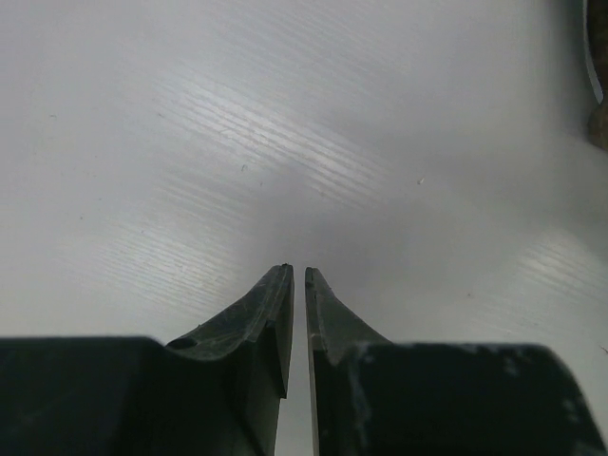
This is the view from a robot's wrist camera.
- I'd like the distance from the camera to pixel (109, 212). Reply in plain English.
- Somewhere near 18.6 centimeters.
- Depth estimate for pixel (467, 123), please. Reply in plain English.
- Its depth is about 18.5 centimeters.
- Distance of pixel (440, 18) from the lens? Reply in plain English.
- The camera is 17.7 centimeters from pixel (440, 18).
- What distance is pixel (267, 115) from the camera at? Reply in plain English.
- Depth: 18.2 centimeters.
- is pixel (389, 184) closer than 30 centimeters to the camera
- Yes.
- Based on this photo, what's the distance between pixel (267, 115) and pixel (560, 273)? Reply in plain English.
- It comes to 17.8 centimeters.
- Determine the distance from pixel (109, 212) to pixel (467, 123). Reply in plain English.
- Around 18.6 centimeters.
